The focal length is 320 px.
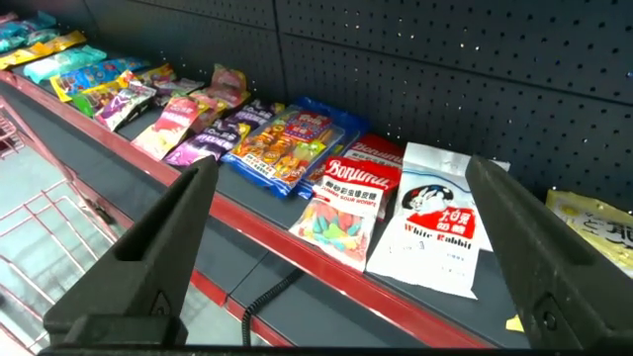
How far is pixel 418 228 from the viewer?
440mm

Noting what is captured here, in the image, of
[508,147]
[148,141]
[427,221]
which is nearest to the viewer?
[427,221]

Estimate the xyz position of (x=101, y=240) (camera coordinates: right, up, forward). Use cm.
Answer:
(-75.7, -22.0, 114.3)

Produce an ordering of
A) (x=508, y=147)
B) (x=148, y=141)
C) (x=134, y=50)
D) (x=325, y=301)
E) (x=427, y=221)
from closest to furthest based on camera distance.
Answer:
1. (x=427, y=221)
2. (x=508, y=147)
3. (x=148, y=141)
4. (x=325, y=301)
5. (x=134, y=50)

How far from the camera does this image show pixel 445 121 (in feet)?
1.848

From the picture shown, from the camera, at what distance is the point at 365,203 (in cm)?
46.9

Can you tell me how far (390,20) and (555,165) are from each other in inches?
13.45

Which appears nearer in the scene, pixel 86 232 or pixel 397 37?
pixel 397 37

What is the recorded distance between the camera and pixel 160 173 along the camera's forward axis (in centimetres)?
64.6

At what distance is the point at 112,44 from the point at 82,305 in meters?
1.299

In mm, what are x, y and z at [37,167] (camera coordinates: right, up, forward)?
(-1340, 53, 1556)

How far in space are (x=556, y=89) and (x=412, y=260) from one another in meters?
0.304

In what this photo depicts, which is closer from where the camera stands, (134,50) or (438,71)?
(438,71)

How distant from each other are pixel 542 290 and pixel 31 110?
1.977m

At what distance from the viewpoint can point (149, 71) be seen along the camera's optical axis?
3.064 feet

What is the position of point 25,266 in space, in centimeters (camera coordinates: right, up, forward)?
(-99.2, -30.0, 110.7)

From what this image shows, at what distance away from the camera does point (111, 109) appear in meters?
0.757

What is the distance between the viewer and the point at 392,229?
1.468 feet

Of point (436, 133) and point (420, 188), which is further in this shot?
point (436, 133)

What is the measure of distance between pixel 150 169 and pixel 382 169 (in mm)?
467

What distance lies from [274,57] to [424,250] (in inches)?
20.07

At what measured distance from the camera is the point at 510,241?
10.1 centimetres

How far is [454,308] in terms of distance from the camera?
0.400 m
